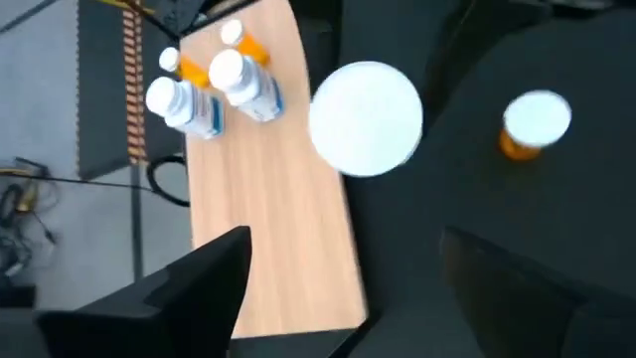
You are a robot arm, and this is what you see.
Would you agree or disagree with calling it a mistake to say the orange bottle located at (x=237, y=38) is left of the gripper from the camera's view?
Answer:
disagree
If this picture were rotated 180 degrees, would the broad white cap located at (x=538, y=114) end up to the left or right of the orange bottle located at (x=237, y=38)?
Answer:
left
If arms enter from the left and right edges of the photo and the nearer arm always does the grasp, should the right arm take the broad white cap located at (x=538, y=114)?
Answer:
yes
